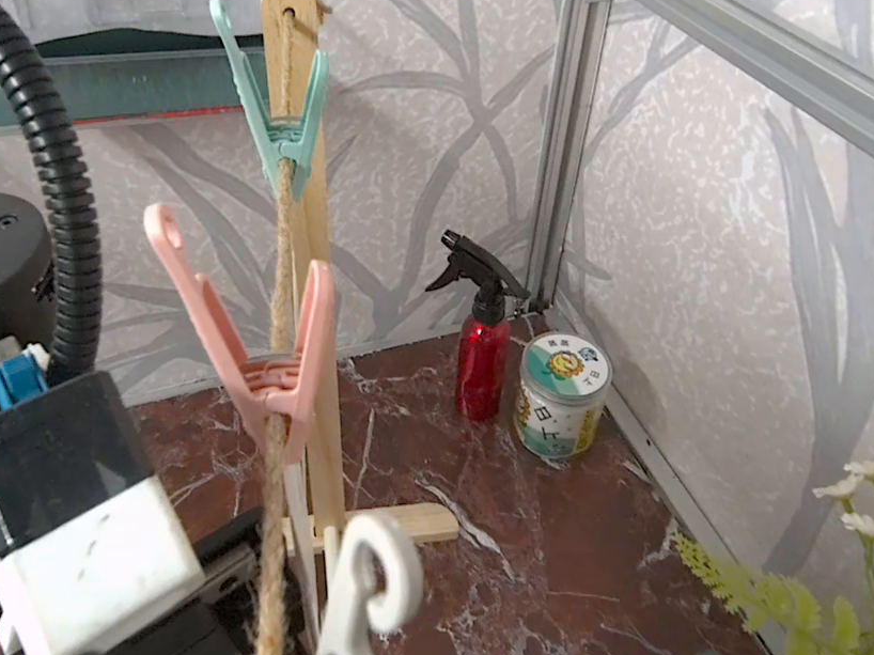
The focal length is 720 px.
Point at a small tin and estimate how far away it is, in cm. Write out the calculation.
Position in the image: (567, 375)
Edge pixels: (519, 386), (602, 410)
Apparent size = √((602 - 519)² + (410 - 386)²) = 86 px
Physical size ≈ 7.9 cm
Depth = focal length · physical size / apparent size = 720 · 7.9 / 86 = 66.1 cm
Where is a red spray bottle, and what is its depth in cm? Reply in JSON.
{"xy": [482, 339], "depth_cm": 68.5}
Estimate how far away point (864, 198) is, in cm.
47.5
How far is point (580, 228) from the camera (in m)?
0.818
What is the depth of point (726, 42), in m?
0.522
